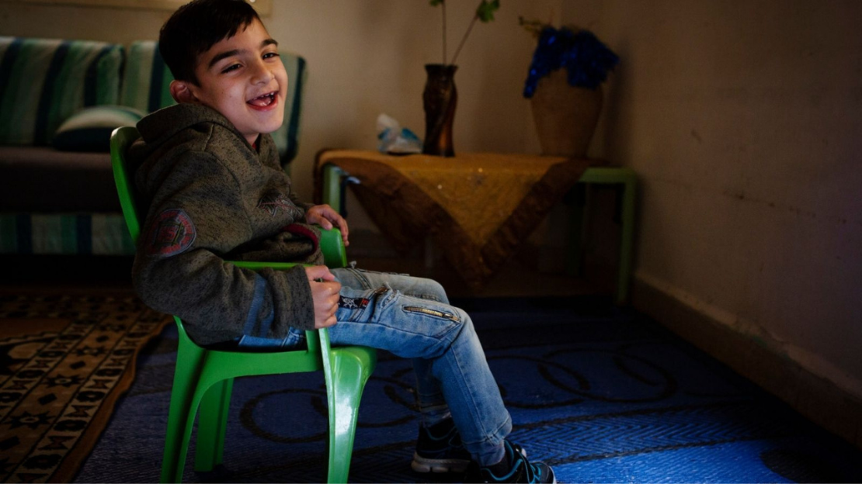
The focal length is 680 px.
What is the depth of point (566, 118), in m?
2.373
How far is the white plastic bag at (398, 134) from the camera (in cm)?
238.5
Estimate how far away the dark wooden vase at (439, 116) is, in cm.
234.0
